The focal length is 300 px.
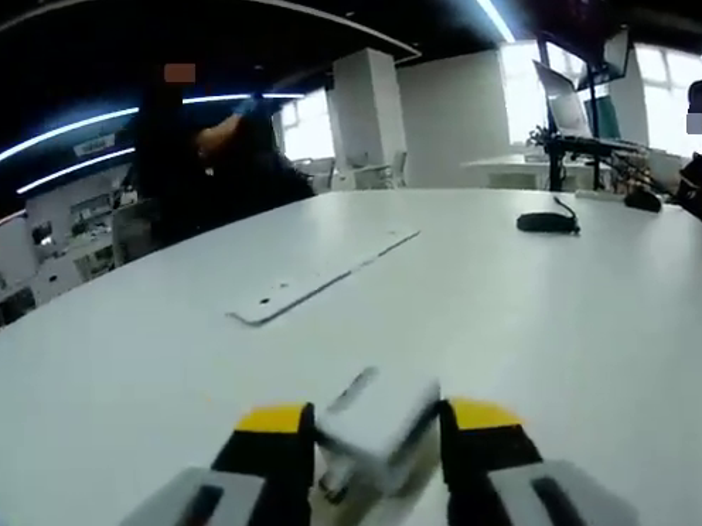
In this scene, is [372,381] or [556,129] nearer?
[372,381]

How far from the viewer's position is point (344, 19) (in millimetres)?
2725

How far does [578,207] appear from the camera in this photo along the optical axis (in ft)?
1.523

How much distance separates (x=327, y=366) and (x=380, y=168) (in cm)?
371.8

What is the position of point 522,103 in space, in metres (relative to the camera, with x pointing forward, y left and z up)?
(3.538, -2.592, 2.463)

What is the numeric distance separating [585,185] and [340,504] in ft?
7.445

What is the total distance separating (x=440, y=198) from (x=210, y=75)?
14.619 ft

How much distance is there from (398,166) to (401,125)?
1.264 meters

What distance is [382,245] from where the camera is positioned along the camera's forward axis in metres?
0.411

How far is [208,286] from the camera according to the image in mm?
370

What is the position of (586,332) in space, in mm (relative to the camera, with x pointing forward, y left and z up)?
(155, -163, -49)

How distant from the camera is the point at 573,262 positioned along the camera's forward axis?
25.7 cm

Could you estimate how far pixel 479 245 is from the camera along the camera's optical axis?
35.1 cm

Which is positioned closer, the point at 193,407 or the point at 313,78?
the point at 193,407

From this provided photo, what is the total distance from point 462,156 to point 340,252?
4.797 metres

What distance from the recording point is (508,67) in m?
3.435

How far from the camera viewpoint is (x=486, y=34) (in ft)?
10.533

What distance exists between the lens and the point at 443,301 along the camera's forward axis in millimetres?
240

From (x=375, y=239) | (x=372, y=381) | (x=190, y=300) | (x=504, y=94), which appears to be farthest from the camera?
(x=504, y=94)

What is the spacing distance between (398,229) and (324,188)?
7.436 ft

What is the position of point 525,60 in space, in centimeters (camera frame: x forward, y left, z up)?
(321.2, -263.3, 316.4)

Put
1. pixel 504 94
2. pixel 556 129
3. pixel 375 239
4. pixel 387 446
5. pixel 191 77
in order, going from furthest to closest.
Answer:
1. pixel 504 94
2. pixel 191 77
3. pixel 556 129
4. pixel 375 239
5. pixel 387 446

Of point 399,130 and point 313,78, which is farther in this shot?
point 313,78
